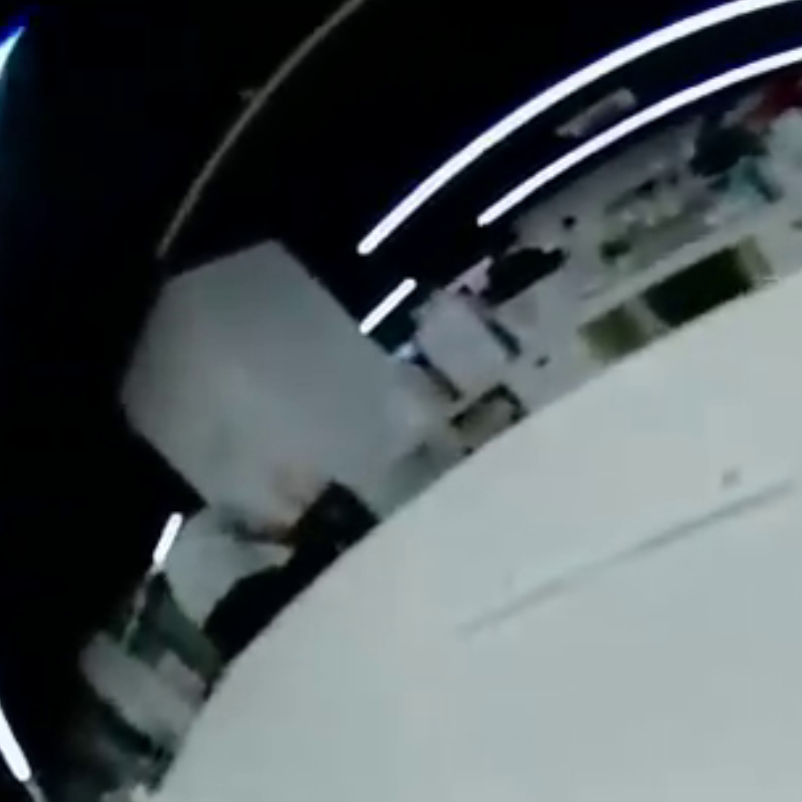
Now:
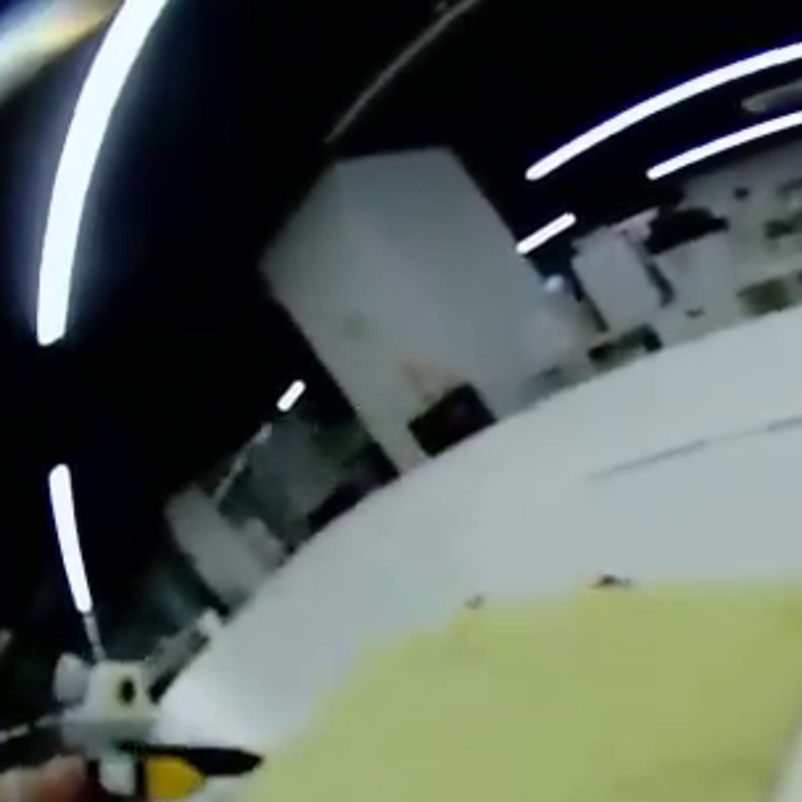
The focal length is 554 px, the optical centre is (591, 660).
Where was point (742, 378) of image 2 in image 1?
[598, 468]
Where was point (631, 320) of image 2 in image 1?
[484, 382]
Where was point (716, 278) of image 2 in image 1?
[559, 320]
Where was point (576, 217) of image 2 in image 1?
[415, 282]
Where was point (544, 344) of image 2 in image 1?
[404, 423]
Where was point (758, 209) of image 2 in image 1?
[590, 234]
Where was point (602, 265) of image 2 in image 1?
[444, 332]
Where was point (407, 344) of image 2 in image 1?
[271, 453]
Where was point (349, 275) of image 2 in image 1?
[202, 394]
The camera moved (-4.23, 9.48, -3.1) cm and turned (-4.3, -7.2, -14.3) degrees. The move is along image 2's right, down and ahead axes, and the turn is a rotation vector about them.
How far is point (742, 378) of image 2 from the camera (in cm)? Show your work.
Same point in image 1: (598, 468)
Lens distortion: too large to triangulate
Depth by eye ≈ 52.3 cm
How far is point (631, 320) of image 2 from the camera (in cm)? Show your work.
Same point in image 1: (484, 382)
Lens distortion: too large to triangulate
Depth by eye ≈ 218.5 cm
